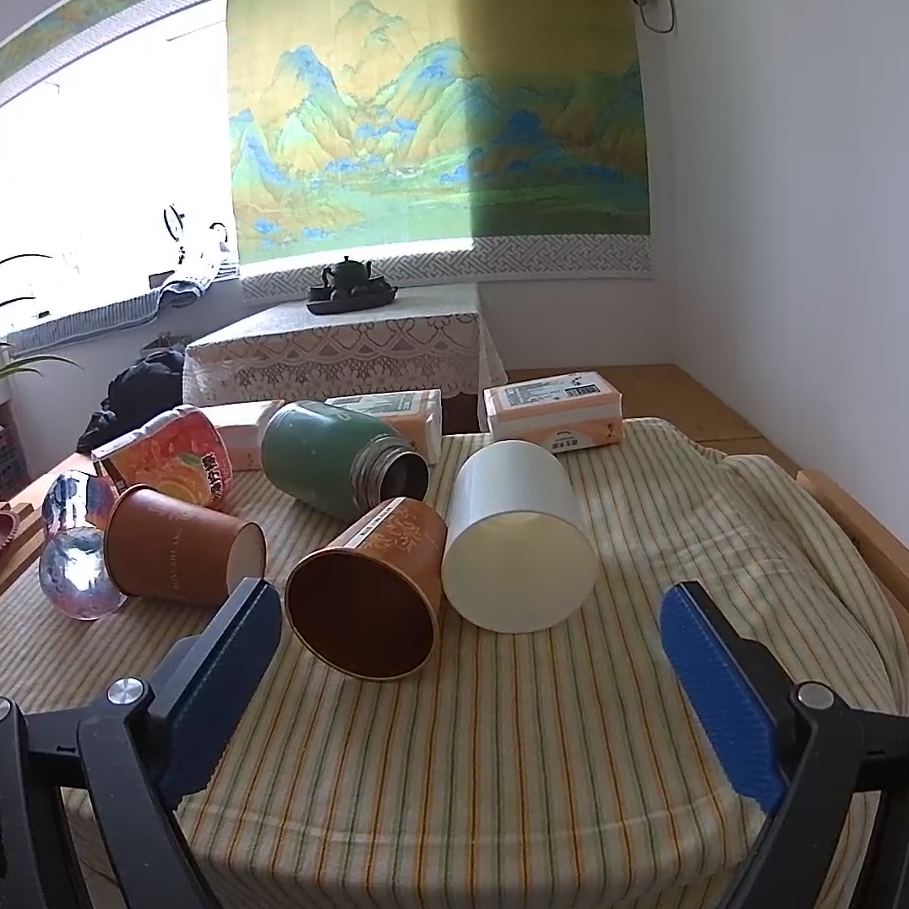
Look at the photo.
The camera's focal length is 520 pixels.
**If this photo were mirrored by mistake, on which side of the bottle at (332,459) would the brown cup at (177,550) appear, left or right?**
right

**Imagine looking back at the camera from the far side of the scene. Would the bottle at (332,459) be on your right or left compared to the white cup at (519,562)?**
right

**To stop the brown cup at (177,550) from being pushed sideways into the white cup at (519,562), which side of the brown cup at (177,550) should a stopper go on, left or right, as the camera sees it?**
right

